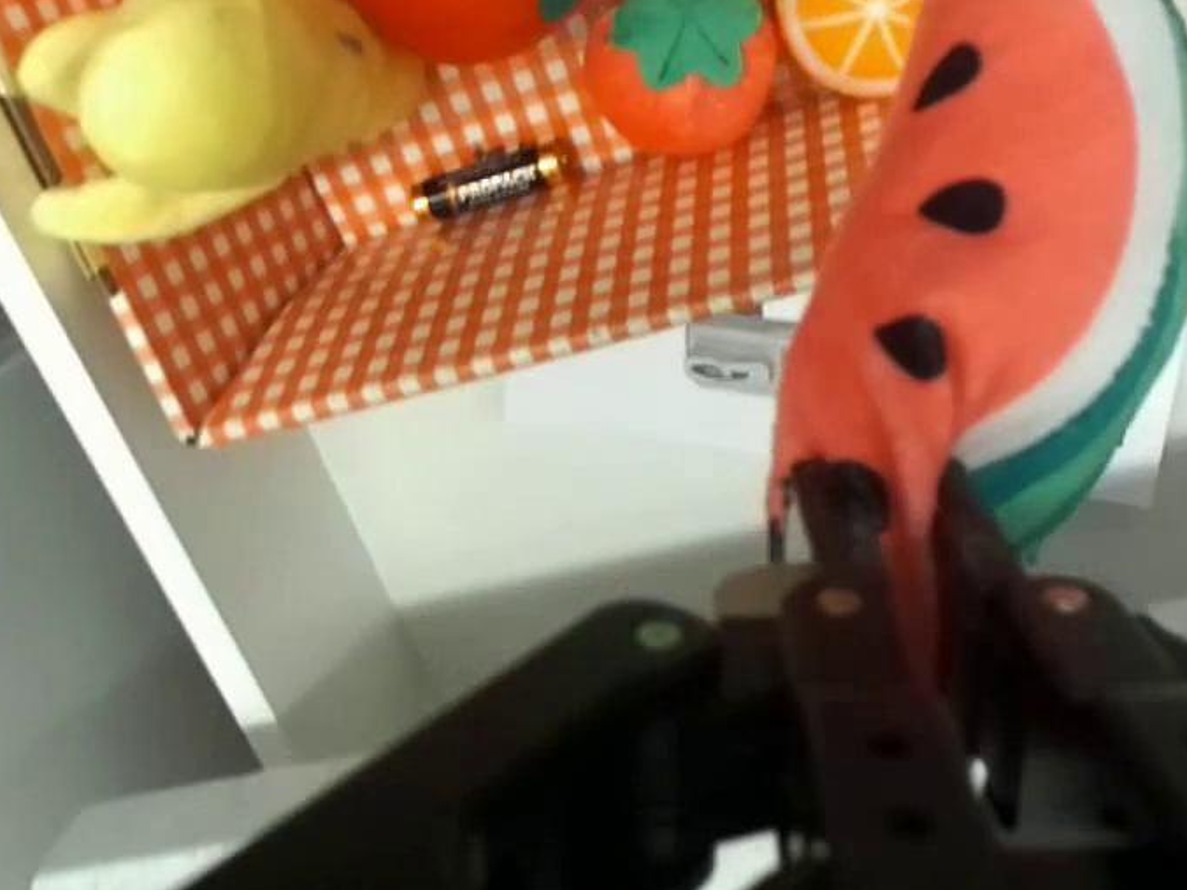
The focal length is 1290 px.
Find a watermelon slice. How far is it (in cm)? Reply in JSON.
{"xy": [1007, 279], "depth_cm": 15.9}
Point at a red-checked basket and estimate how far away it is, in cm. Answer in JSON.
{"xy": [327, 306], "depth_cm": 38.9}
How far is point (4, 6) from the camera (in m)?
0.33
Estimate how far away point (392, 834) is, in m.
0.09
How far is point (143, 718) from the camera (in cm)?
51.2
